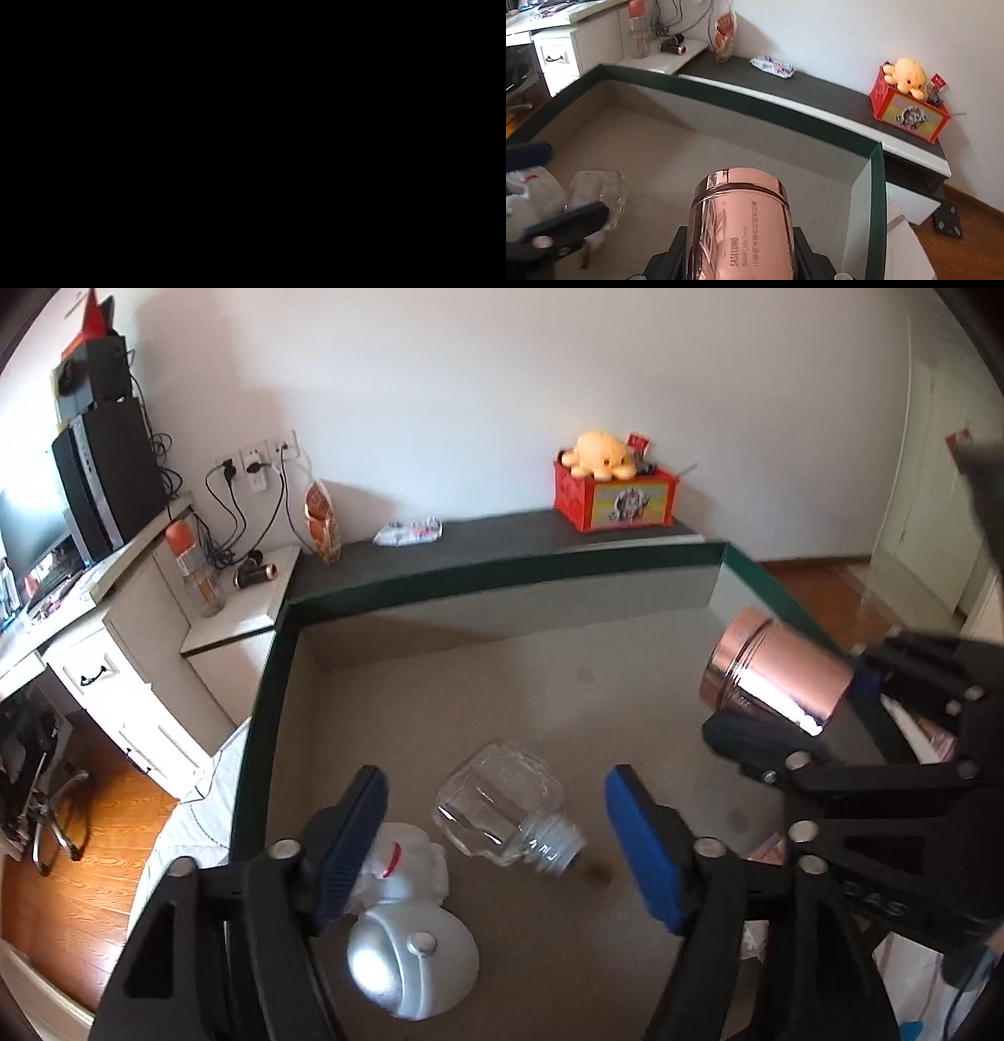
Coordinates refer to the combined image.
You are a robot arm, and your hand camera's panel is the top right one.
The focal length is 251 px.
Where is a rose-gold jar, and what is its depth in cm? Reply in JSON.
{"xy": [743, 242], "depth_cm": 8.4}
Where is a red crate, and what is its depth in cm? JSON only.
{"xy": [910, 110], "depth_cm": 79.5}
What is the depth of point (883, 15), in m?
0.748
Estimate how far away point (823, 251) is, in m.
0.168
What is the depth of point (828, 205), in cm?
19.6
